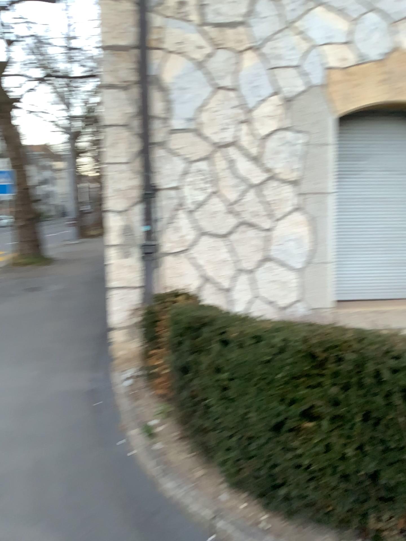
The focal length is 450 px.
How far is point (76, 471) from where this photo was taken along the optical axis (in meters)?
2.65

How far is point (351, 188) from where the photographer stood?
4691 mm

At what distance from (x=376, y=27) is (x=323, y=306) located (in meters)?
2.68

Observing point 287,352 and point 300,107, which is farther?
point 300,107

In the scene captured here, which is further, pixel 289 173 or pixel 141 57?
pixel 289 173

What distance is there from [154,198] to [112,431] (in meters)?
2.00

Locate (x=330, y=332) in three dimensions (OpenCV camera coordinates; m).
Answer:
(0.58, 0.31, 2.03)

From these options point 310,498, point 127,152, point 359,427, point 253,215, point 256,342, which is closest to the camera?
point 359,427

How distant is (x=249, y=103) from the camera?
4.12m

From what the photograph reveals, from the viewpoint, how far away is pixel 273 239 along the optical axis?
424 cm

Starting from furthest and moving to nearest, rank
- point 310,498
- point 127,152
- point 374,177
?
point 374,177 > point 127,152 > point 310,498

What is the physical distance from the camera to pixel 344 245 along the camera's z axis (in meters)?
4.76

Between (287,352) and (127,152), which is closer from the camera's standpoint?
(287,352)

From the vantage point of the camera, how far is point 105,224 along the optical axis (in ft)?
13.1

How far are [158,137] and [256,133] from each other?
0.91m

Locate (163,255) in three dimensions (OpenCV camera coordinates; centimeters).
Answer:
(-36, -8, 411)

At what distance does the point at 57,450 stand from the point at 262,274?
2.31 metres

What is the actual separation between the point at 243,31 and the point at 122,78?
1178 mm

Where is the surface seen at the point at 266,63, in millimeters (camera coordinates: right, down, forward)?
(590, -1847, 4098)

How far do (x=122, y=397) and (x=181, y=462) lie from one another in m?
1.07

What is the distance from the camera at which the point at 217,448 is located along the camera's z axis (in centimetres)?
215

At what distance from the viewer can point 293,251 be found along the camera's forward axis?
4277mm

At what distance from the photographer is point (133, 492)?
2.39 meters
